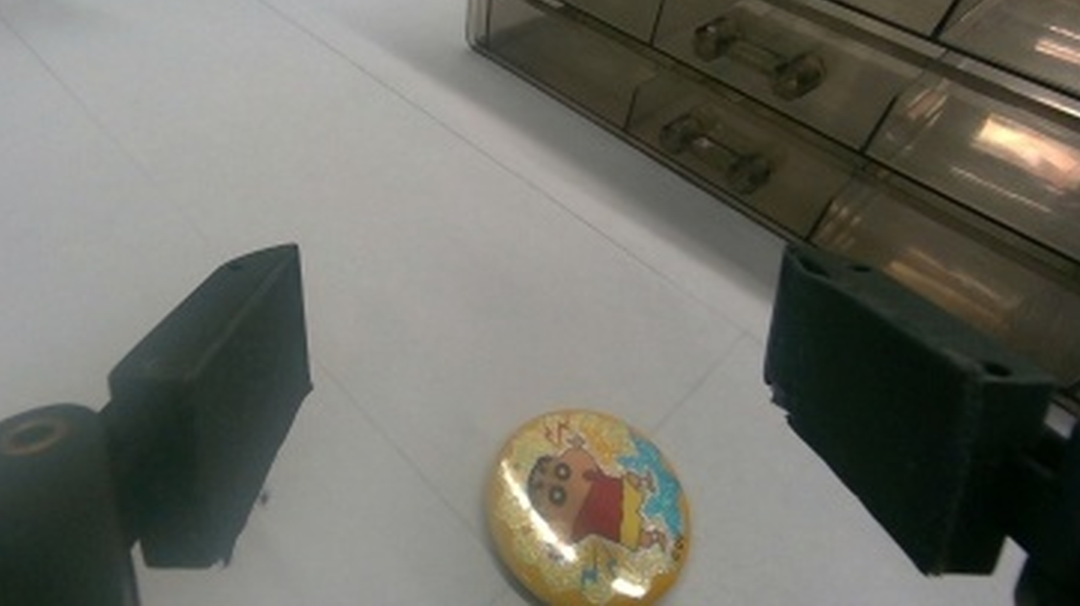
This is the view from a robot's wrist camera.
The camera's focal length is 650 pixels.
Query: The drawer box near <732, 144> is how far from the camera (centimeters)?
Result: 20.2 centimeters
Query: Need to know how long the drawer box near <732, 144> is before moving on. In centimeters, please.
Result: 6.8 centimeters
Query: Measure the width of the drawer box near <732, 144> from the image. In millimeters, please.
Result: 28 millimeters
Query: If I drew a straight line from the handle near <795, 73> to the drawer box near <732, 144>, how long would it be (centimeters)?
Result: 3.0 centimeters
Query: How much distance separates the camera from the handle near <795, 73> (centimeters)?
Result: 17.8 centimeters
